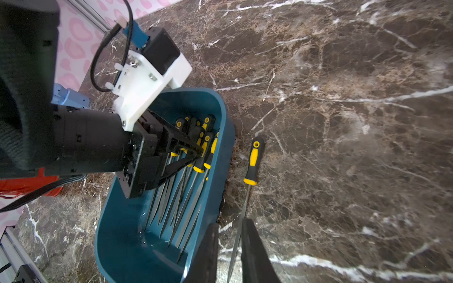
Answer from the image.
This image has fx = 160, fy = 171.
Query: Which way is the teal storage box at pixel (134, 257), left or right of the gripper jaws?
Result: Left.
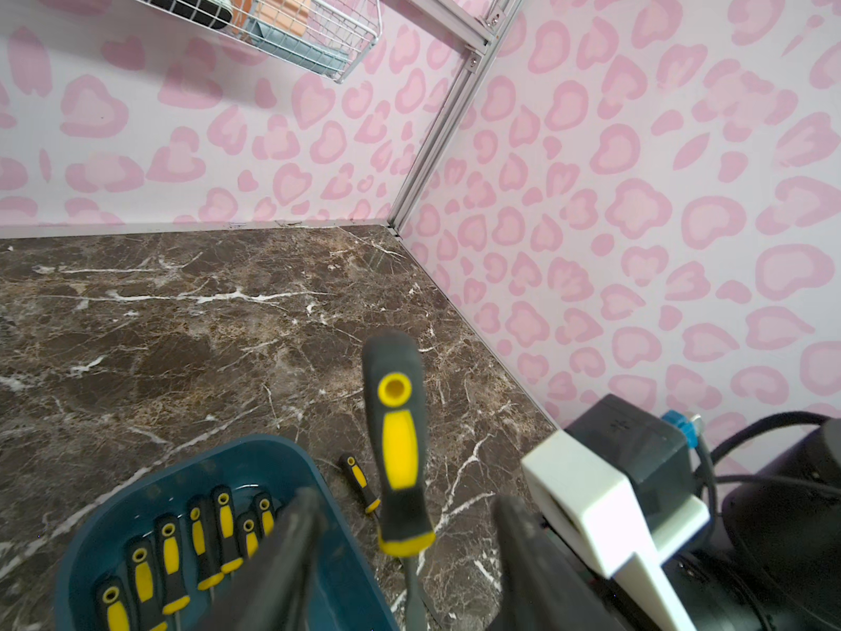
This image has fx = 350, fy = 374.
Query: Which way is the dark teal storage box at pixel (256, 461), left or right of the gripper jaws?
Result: Left.
